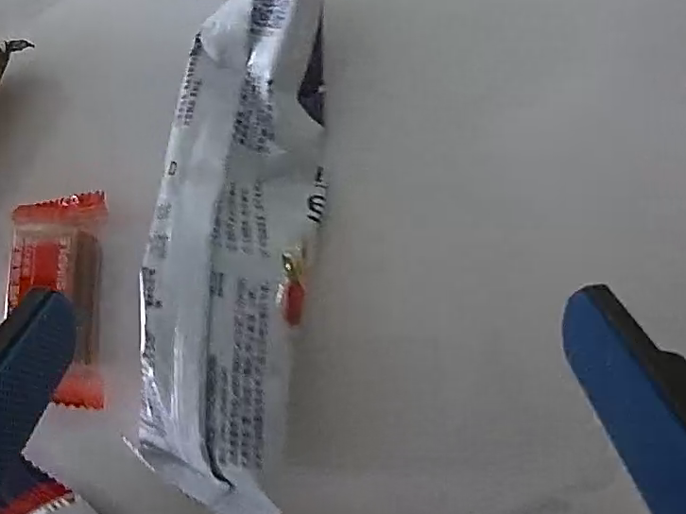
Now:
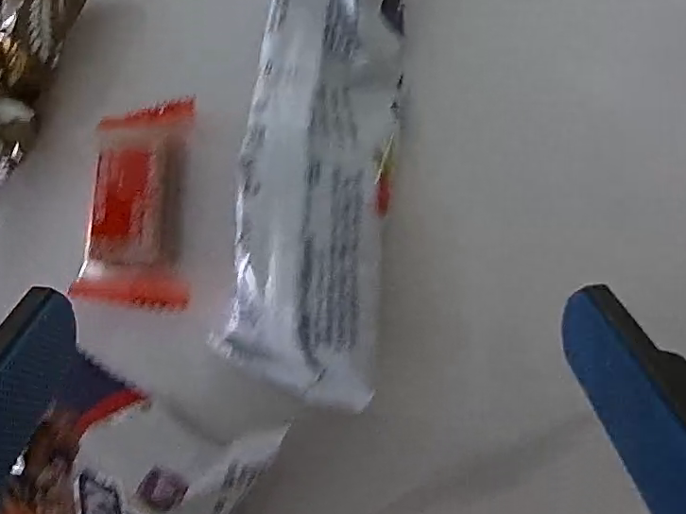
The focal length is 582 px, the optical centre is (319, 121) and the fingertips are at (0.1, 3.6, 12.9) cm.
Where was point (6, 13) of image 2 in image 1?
out of view
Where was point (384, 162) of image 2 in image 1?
[293, 269]
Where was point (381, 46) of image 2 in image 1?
[299, 135]
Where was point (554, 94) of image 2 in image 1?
[488, 179]
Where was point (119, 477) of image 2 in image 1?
out of view
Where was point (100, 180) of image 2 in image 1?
[13, 275]
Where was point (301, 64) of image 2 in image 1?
[209, 161]
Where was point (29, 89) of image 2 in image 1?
out of view
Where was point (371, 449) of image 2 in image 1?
out of view
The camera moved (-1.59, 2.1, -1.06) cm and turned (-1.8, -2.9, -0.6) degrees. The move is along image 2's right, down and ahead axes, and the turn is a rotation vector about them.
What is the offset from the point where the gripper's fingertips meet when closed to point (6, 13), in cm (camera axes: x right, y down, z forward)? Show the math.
Match in image 1: out of view, so can't triangulate
Depth by eye ≈ 17.5 cm
Right of the camera ≈ -10.6 cm
Down from the camera ≈ -3.7 cm
From the fingertips = (right, down, depth) − fingertips = (-10.6, -3.7, 17.5) − (0.1, 3.6, 12.9) = (-10.7, -7.3, 4.6) cm
Would closing now pinch that exact spot? no
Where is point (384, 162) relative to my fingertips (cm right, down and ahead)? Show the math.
Match in image 1: (293, 269)
Lens distortion: small
Corrected for the turn = (293, 269) rotated by (1.8, 2.9, 0.6) degrees = (321, 249)
Disparity in y = 249 − 162 = 87 px
Pixels from centre = 249 − 121 = 128 px
Depth = (focal length × move down − pixels from centre × move ahead) / disparity = (582 × 2.1 − 128 × (-1.06)) / 87 = (1222.2 − (-135.68)) / 87 = 1357.88 / 87 = 15.6 cm
Right of the camera = (x − centre x) × depth / focal length = (384 − 319) × 15.6 / 582 = 1.7 cm
Down from the camera = (y − centre y) × depth / focal length = (162 − 121) × 15.6 / 582 = 1.1 cm
From the fingertips = (right, down, depth) − fingertips = (1.7, 1.1, 15.6) − (0.1, 3.6, 12.9) = (1.6, -2.5, 2.7) cm
Would closing now pinch that exact spot? no
